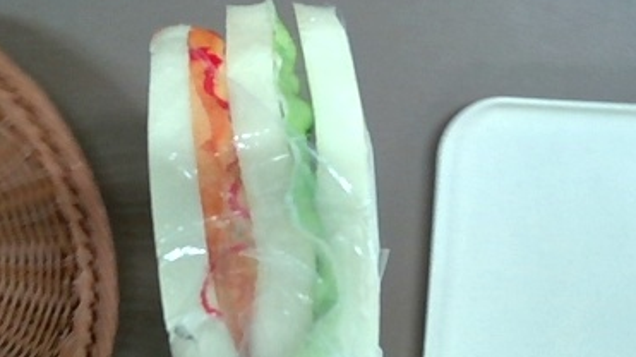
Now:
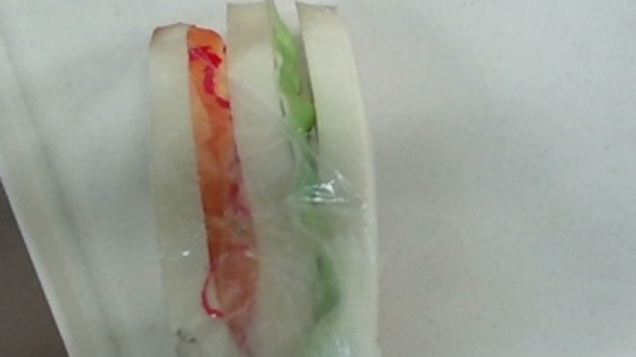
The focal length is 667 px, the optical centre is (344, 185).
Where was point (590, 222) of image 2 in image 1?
out of view
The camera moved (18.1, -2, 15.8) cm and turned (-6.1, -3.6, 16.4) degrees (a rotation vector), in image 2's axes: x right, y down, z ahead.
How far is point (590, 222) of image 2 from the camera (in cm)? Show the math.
Match in image 1: out of view, so can't triangulate
Depth by eye ≈ 21.9 cm
